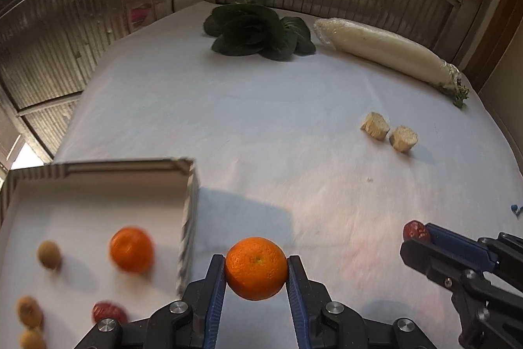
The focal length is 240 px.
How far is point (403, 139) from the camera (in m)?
0.23
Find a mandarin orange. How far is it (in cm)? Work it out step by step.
Pixel: (256, 268)
Edges: (256, 237), (256, 301)
Size in the image = 301 - 237 = 64 px
True size: about 3.1 cm
Depth = focal length * true size / size in the image = 240 * 3.1 / 64 = 11.6 cm
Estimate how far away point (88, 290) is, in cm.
15.0
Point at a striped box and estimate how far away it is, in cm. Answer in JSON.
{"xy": [188, 224], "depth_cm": 15.1}
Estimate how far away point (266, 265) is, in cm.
10.7
